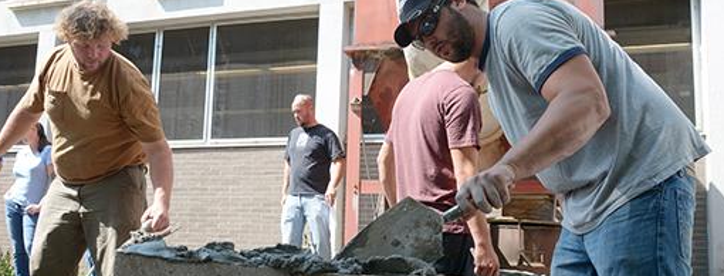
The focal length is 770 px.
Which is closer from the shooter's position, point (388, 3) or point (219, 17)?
point (388, 3)

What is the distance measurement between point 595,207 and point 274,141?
785cm

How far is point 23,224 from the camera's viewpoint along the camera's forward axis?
7.11 m

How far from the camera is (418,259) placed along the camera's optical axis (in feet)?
7.70

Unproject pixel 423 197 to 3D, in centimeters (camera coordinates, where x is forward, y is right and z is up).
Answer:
(355, 28, -27)

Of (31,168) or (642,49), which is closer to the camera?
(31,168)

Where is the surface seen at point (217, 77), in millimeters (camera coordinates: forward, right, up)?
(10555, -1982, 829)

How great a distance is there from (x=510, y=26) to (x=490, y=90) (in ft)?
1.16

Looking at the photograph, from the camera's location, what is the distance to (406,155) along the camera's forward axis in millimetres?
3700

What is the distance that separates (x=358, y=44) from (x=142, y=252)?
2.56m

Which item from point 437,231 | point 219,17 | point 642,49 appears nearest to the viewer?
point 437,231

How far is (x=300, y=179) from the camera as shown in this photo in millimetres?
6847

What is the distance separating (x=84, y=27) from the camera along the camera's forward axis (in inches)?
135

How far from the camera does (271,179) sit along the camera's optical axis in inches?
382

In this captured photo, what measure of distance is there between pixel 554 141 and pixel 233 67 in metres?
8.82

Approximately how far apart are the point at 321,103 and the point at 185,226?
253 centimetres

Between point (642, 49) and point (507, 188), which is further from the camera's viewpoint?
point (642, 49)

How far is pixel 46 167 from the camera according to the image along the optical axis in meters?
7.33

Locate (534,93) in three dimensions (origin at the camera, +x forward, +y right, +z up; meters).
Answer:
(2.30, 0.51, 0.13)

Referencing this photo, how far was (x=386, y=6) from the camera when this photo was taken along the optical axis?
4.74 metres

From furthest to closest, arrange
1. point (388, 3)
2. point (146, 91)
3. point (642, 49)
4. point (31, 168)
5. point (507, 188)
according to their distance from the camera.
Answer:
point (642, 49), point (31, 168), point (388, 3), point (146, 91), point (507, 188)

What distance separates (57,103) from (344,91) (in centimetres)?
593

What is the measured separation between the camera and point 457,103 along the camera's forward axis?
345 centimetres
